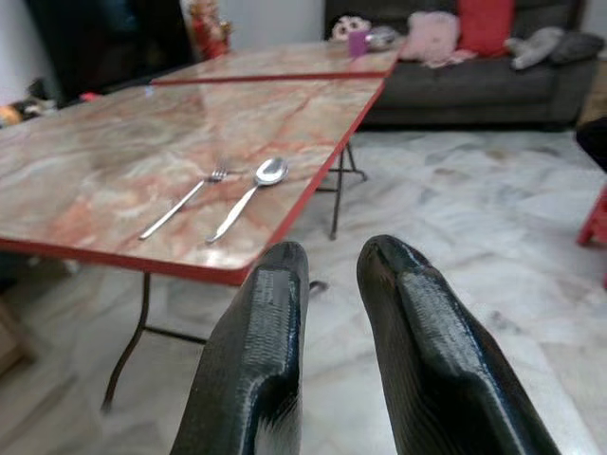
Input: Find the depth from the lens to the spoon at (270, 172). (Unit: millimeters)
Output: That's 499 millimeters.
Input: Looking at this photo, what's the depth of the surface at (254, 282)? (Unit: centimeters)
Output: I'd say 7.2 centimeters.
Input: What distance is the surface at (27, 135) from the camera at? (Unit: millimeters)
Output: Somewhere near 887 millimeters.
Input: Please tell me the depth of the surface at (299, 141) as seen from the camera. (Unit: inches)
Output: The depth is 24.8 inches.
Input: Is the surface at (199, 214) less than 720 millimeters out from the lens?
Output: yes
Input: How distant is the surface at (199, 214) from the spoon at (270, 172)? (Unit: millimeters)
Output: Just about 112 millimeters.
